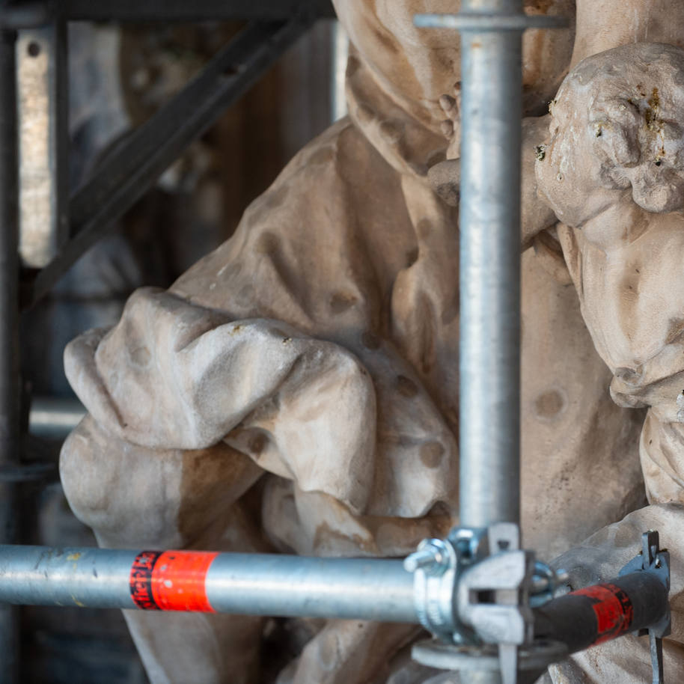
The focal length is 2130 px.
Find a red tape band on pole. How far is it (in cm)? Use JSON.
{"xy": [171, 580], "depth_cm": 172.2}
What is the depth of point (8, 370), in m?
2.595
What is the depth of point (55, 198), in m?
2.733
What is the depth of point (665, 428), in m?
1.979
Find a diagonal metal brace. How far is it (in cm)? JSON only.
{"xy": [164, 141], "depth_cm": 281.0}
